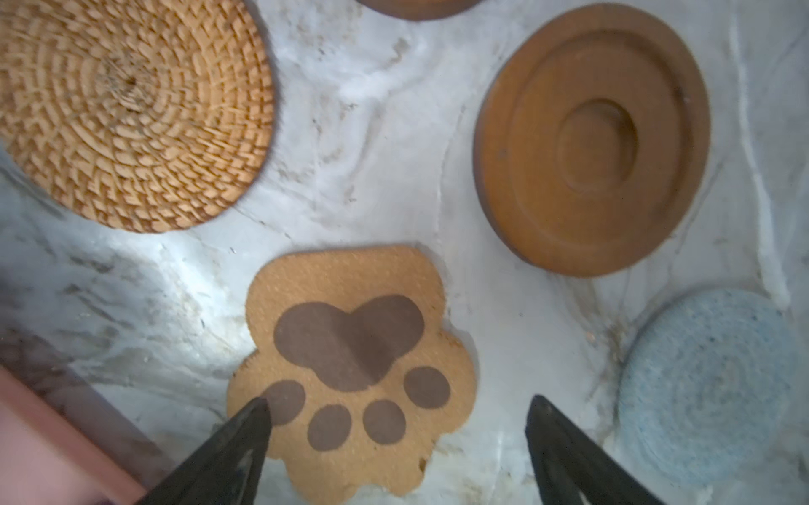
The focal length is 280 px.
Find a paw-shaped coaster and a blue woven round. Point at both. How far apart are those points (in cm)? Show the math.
Paw-shaped coaster: at (363, 377), depth ≈ 13.4 cm
Blue woven round: at (709, 370), depth ≈ 15.2 cm
Gap in the image plane ≈ 18.3 cm
Depth gap = 15.2 - 13.4 = 1.8 cm
Total distance = sqrt(gap in the image plane^2 + depth gap^2) = sqrt(18.3^2 + 1.8^2) = 18.4 cm
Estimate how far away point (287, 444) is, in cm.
13.6
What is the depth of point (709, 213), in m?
0.147
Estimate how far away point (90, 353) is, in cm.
12.8
